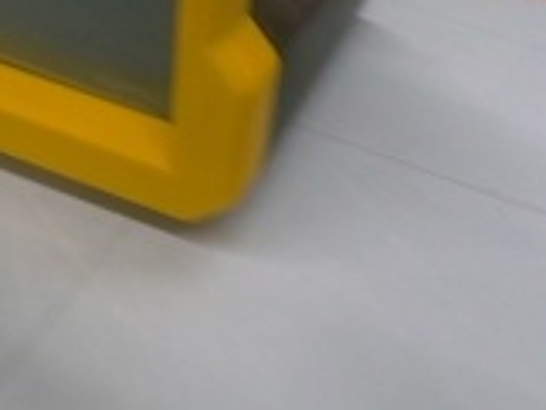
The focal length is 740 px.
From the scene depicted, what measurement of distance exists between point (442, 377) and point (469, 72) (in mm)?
138

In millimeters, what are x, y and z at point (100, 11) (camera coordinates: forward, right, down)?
(163, -38, -42)

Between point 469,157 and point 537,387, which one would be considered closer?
point 537,387

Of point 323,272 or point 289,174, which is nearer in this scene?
point 323,272

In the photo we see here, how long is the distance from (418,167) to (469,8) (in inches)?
4.64

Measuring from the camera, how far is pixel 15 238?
177 mm

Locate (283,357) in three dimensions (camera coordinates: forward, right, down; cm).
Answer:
(16.4, 0.2, 3.4)

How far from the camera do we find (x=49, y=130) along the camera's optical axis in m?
0.171

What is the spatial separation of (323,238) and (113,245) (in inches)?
2.11

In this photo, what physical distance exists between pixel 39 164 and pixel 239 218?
52mm

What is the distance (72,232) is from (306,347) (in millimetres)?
64

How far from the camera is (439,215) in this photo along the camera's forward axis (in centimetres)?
20.7

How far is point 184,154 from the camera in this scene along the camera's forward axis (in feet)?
0.529

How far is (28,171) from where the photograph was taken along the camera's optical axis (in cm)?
19.4

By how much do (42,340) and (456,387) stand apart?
0.092 m

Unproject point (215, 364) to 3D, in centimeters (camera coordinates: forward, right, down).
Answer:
(16.0, -1.3, 3.5)

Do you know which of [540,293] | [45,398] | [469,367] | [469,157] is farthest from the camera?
[469,157]

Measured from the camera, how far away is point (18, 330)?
159 millimetres

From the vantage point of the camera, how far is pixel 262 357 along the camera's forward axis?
0.163m

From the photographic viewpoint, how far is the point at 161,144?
0.560ft

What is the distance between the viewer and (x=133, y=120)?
0.572 ft

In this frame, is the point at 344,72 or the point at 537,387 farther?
the point at 344,72

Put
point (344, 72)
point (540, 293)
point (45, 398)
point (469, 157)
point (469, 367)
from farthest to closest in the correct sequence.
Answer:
1. point (344, 72)
2. point (469, 157)
3. point (540, 293)
4. point (469, 367)
5. point (45, 398)
